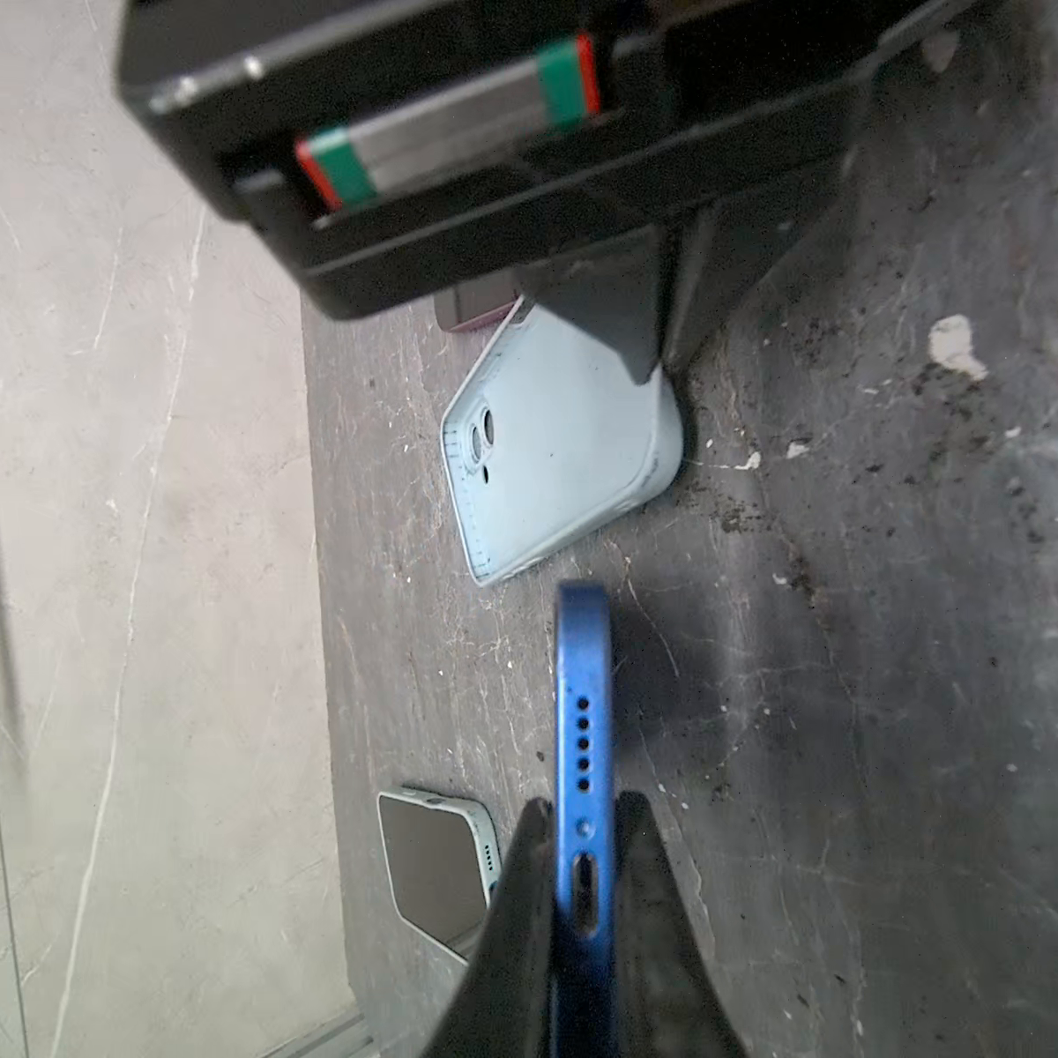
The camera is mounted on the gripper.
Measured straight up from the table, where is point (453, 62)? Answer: 4.0 inches
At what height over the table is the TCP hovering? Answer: 2.9 inches
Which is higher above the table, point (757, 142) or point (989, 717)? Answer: point (757, 142)
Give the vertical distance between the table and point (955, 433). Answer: 0.0 inches
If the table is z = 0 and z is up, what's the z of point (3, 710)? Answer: 8.2 inches
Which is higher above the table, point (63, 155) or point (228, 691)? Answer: point (63, 155)
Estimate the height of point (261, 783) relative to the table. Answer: 2.0 inches
